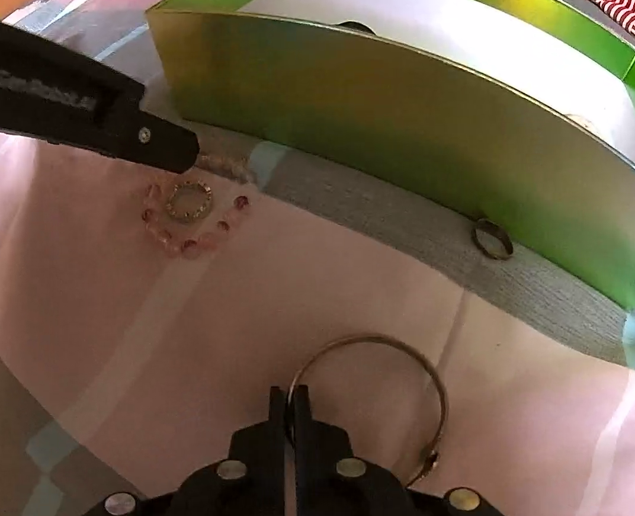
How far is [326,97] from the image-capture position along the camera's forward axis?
0.139 meters

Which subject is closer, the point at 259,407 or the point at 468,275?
the point at 259,407

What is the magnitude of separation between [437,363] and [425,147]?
0.084 meters

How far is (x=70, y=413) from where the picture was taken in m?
0.111

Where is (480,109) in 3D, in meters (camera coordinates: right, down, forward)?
(0.057, -0.053, 0.111)

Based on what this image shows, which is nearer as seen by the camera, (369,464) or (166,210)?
(369,464)

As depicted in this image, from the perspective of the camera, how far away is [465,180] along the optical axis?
144 millimetres

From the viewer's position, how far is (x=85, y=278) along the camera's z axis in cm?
13.9

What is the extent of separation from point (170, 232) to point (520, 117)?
0.479 ft

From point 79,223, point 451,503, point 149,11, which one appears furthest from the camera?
point 79,223

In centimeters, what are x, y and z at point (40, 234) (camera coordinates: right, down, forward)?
(-14.2, -1.7, 14.9)

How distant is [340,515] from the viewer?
0.204 ft

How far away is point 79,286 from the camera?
0.138m

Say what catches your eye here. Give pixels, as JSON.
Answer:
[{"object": "dark ring", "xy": [491, 238]}, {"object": "small sparkling ring", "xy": [190, 202]}, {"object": "thin metal bangle", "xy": [432, 385]}]

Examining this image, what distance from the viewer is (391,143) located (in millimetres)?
145

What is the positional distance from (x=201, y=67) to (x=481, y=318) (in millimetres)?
164

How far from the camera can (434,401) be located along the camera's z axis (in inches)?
4.81
